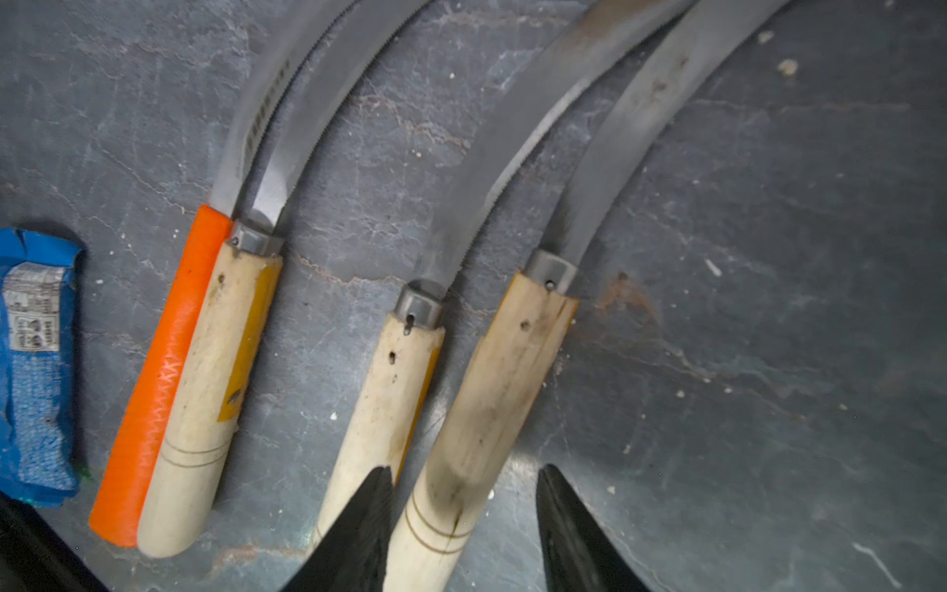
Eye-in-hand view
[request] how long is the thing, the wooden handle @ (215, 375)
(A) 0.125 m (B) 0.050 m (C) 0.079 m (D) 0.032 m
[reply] A
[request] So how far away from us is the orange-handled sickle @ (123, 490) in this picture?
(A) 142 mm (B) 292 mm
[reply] A
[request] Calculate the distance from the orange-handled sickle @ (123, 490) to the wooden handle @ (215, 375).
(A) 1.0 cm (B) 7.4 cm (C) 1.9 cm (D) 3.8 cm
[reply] B
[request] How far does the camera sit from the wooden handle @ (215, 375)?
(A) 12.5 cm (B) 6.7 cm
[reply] A
